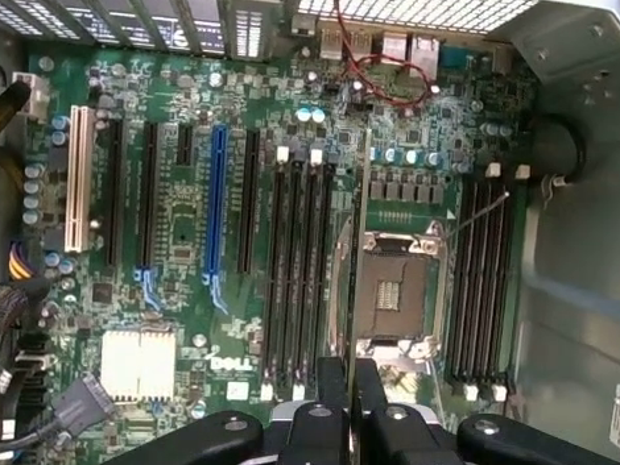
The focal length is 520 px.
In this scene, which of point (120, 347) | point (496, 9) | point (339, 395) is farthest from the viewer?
point (120, 347)

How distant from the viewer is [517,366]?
0.364 m

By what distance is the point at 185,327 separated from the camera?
1.095 ft

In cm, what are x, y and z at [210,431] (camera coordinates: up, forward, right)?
(-3.8, 9.9, -1.9)

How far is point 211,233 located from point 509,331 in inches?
8.54

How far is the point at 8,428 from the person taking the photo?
27.5 centimetres

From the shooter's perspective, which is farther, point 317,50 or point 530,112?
point 530,112

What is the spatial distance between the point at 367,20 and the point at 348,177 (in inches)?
3.82

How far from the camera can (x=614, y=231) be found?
0.912 feet

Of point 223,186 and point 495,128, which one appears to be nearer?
point 223,186

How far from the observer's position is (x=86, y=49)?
0.312 meters

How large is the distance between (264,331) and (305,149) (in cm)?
12.0

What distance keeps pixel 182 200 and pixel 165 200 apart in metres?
0.011

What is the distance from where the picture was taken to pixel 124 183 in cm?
31.9

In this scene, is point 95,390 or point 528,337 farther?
point 528,337

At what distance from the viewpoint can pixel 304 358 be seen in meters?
0.344

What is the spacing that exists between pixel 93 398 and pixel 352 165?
0.663ft

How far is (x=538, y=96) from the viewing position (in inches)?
13.65

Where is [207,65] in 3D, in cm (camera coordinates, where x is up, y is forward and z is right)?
(10.5, 32.3, -6.4)

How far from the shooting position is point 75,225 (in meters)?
0.310

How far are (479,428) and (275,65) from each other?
0.896ft

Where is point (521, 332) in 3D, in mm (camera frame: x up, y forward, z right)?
(-70, 362, 147)

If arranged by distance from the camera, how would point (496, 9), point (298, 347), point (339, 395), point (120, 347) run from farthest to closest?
point (298, 347)
point (120, 347)
point (496, 9)
point (339, 395)
